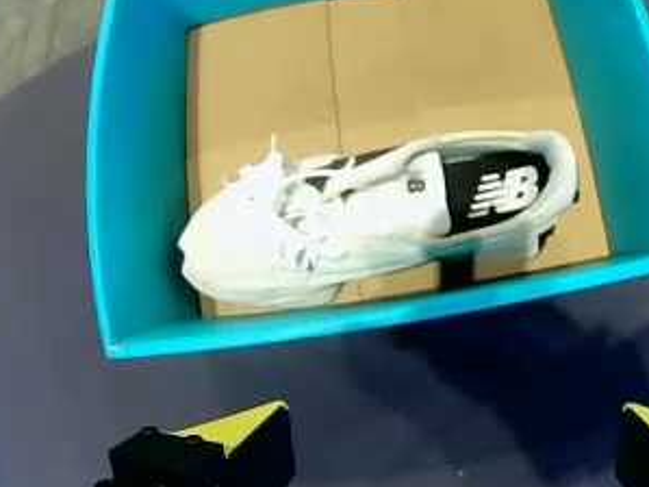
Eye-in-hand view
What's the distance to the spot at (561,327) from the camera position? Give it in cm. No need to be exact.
33
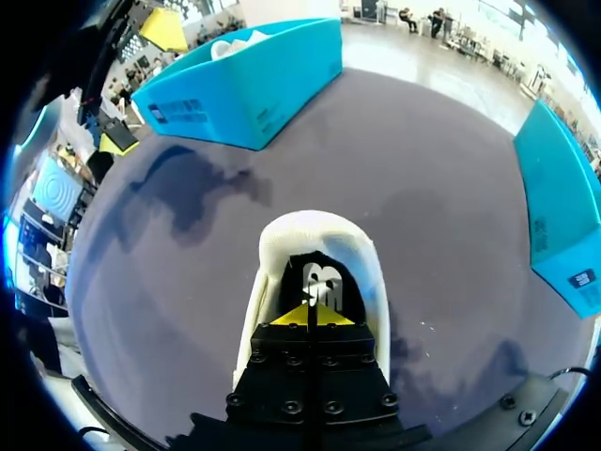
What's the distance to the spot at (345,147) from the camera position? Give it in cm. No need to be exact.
23
